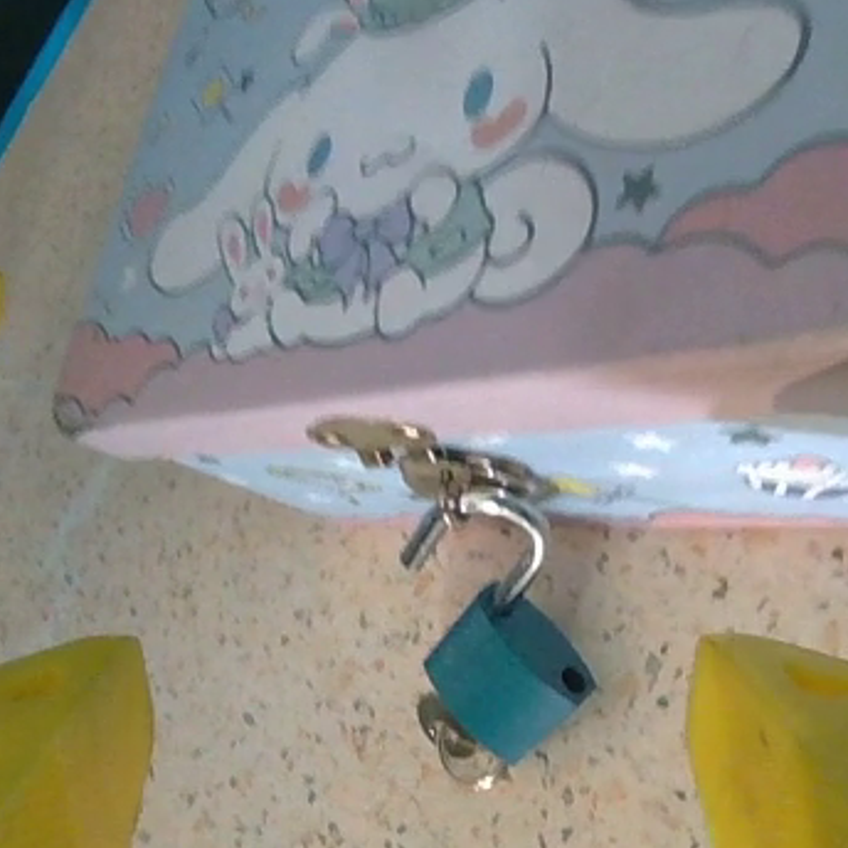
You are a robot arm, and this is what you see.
is the tin box at (671, 70) down or up from the padlock at (509, 664) in the frame up
Seen from the wrist camera, is moving the tin box at (671, 70) toward the padlock at (509, 664) a move to the right or to the left? left
